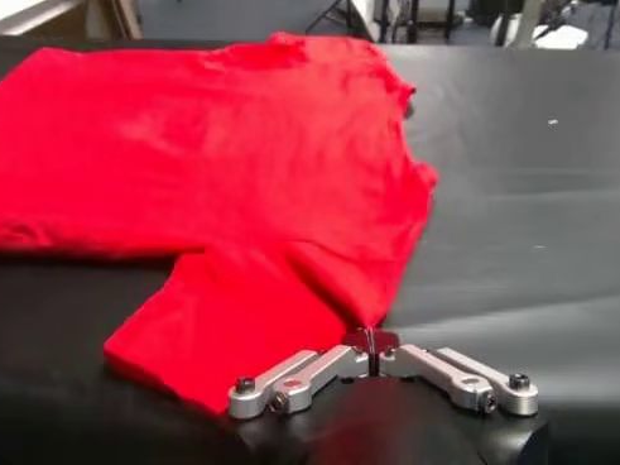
depth to the spot at (366, 32) = 318.5 cm
farther target (the spot at (467, 344), the spot at (365, 138)) = the spot at (365, 138)
the spot at (234, 240) range from camera = 30.8 cm
